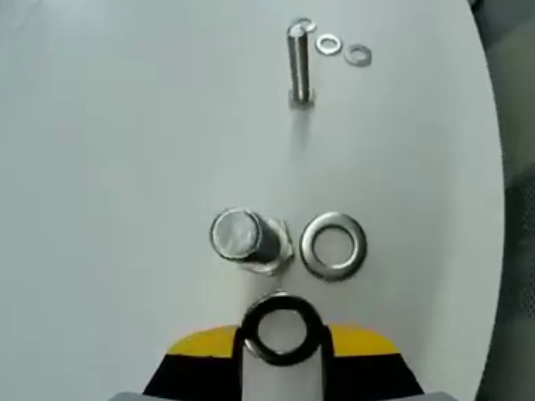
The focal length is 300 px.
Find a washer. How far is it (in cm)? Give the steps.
Location: (332, 220)
Edge pixels: (333, 212), (333, 280)
Span in the image = 280 - 212 = 68 px
Physical span ~ 3.8 cm
Depth = focal length * physical span / span in the image = 300 * 3.8 / 68 = 16.8 cm
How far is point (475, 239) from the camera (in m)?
0.15
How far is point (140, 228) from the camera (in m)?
0.18
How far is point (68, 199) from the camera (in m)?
0.19
